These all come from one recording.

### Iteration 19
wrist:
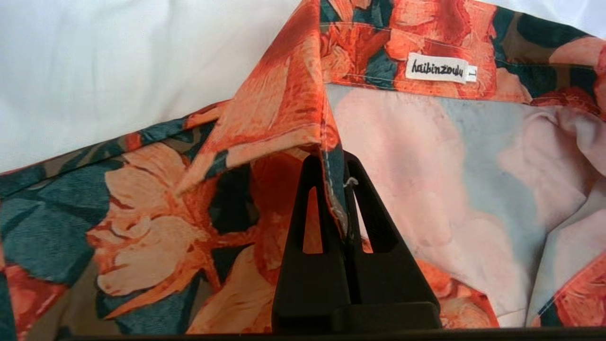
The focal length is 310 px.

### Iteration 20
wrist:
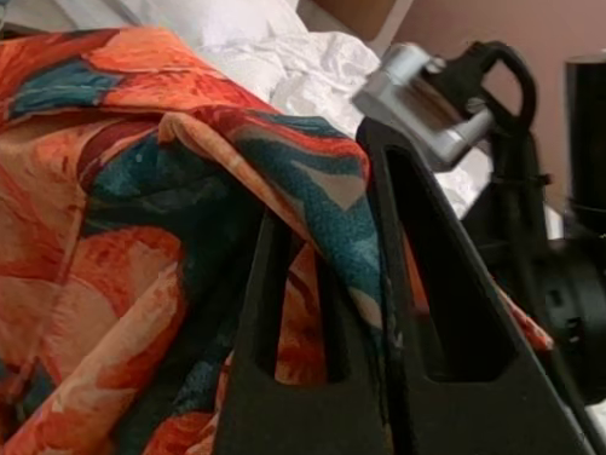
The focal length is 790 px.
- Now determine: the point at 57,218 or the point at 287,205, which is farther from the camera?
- The point at 57,218 is the more distant one.
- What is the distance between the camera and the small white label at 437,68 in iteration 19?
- 182 mm.
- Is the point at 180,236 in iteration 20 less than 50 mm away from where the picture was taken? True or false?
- false
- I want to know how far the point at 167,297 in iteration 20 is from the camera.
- Close to 118 mm.
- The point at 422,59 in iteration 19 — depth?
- The depth is 179 mm.
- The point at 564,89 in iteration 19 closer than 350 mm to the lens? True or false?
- true
